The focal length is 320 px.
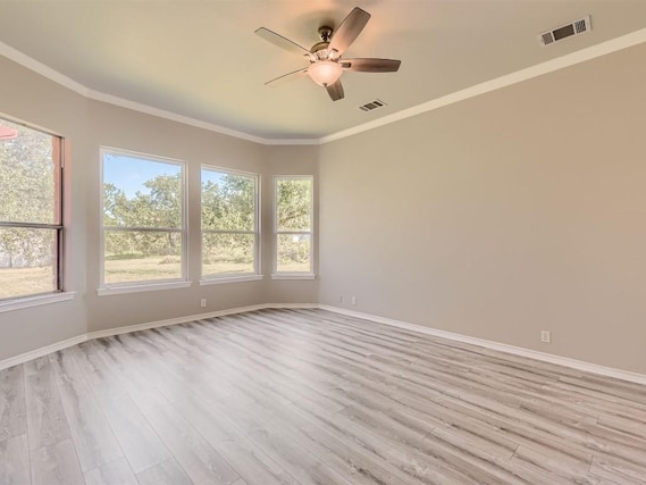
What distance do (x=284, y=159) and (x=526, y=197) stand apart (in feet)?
12.8

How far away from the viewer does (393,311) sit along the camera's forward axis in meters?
4.86

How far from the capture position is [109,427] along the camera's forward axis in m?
2.12

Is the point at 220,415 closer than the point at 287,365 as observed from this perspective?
Yes

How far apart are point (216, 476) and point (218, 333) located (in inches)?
108

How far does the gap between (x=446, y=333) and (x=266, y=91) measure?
384cm

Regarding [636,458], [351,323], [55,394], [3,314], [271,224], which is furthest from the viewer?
[271,224]

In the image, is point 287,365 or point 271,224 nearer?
point 287,365

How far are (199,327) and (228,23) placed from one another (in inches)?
148

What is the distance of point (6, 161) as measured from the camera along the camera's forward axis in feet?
10.3

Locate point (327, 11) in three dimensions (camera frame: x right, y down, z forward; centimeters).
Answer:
(3, -184, 258)

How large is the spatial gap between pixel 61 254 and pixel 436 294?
4683mm

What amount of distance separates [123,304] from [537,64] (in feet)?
18.7

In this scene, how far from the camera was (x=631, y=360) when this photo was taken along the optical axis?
303 centimetres

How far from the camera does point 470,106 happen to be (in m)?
4.03

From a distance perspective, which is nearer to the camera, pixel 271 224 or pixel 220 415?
pixel 220 415

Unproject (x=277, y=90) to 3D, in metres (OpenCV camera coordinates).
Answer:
(-0.56, -1.85, 3.91)

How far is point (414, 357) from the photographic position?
355cm

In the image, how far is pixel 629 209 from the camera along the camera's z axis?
3047 millimetres

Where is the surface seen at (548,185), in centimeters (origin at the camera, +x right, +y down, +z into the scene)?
(236, -59, 347)

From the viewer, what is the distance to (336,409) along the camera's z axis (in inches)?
95.8

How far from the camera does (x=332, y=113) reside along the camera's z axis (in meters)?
4.66

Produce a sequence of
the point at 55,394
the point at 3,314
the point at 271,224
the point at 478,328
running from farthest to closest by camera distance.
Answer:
the point at 271,224 → the point at 478,328 → the point at 3,314 → the point at 55,394
